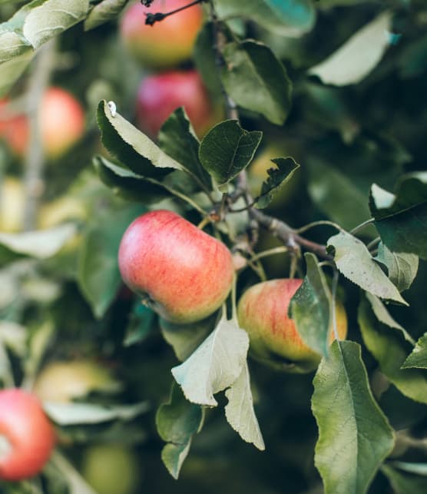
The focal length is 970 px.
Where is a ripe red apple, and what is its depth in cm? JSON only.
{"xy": [175, 266], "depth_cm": 57.7}
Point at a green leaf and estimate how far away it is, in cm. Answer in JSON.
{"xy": [103, 259], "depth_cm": 72.2}
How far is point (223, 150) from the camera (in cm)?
56.9
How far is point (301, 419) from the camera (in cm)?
83.0
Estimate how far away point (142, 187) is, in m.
0.620
